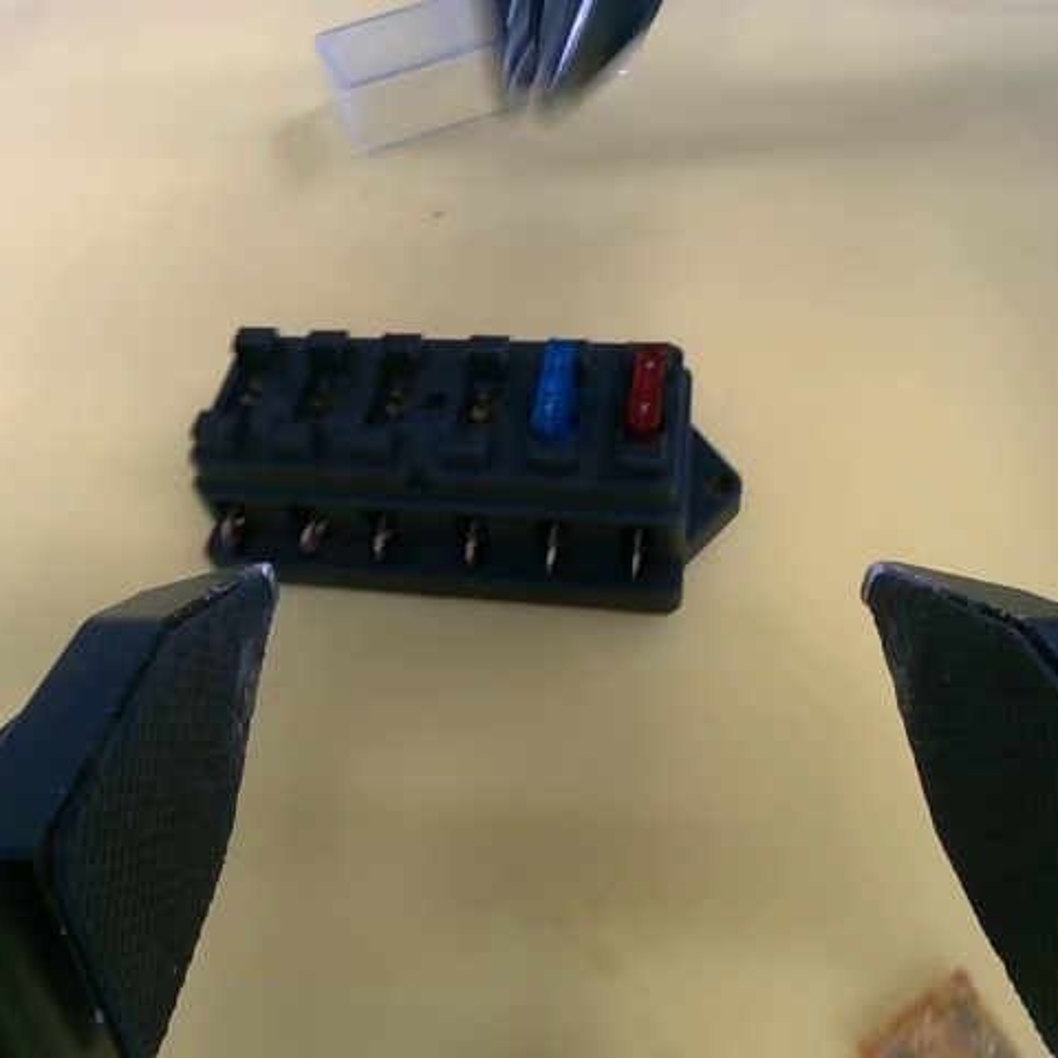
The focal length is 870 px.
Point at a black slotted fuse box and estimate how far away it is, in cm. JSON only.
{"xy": [483, 468], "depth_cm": 15.0}
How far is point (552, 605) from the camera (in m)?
0.164
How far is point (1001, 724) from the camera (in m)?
0.075
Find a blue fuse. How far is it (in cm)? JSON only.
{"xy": [552, 417], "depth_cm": 14.9}
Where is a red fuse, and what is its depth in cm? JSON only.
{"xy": [651, 362], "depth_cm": 15.3}
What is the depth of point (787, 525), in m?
0.166
